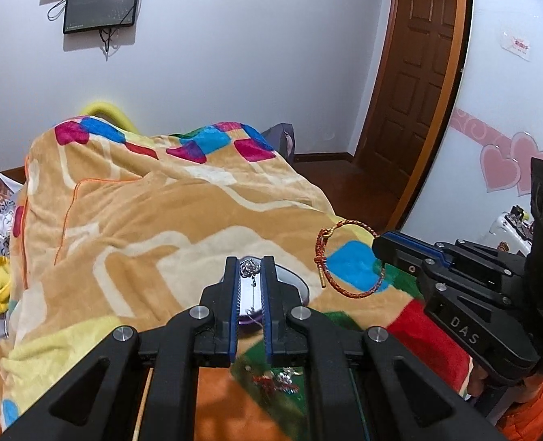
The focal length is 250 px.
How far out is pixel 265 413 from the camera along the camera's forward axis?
0.17 metres

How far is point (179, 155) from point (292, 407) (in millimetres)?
718

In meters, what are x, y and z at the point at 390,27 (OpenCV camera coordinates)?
(1.037, -1.551, 1.419)

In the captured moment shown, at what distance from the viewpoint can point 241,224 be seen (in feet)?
1.23

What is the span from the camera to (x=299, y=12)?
1.19 m

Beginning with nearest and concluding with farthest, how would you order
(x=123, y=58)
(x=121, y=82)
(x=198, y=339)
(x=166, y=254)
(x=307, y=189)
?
(x=198, y=339)
(x=166, y=254)
(x=307, y=189)
(x=123, y=58)
(x=121, y=82)

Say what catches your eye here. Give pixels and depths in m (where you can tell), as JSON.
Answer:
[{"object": "thin silver chain necklace", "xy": [250, 270]}, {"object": "tan plush blanket", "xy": [154, 224], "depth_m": 0.325}]

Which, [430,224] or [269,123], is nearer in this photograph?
[430,224]

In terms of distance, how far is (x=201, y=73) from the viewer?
1.20m

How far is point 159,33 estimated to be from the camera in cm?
93.4

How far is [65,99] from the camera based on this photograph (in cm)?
86.6

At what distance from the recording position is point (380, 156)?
195.5 cm

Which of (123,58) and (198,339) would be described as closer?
(198,339)

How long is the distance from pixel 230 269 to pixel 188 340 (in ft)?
0.15

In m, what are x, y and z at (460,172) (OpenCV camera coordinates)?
(0.882, -0.200, 0.895)

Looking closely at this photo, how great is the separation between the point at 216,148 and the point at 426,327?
704mm

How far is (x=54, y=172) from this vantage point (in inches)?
15.59

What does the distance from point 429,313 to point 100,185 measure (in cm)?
56.4
